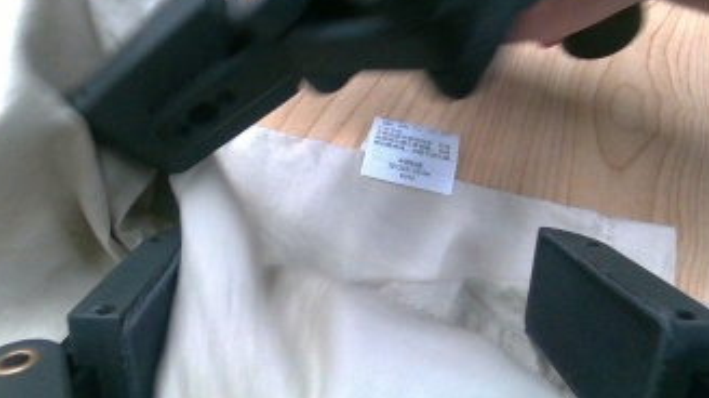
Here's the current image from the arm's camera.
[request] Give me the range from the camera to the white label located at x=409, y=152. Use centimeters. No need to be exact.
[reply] Approximately 15 cm.
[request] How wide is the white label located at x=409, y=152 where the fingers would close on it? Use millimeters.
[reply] I'd put it at 30 mm.
